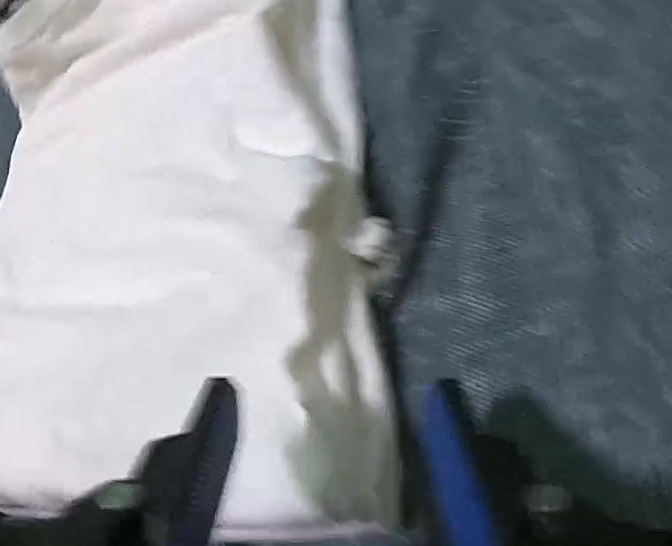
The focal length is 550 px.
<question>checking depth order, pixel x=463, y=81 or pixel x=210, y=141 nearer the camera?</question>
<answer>Pixel x=463, y=81.</answer>
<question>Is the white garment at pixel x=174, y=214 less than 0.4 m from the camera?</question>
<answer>Yep.</answer>
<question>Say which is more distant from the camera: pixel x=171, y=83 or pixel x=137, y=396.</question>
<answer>Pixel x=171, y=83.</answer>
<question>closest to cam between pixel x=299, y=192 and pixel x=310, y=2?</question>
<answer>Pixel x=299, y=192.</answer>
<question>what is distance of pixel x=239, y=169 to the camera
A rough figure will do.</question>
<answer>Roughly 0.20 m.</answer>
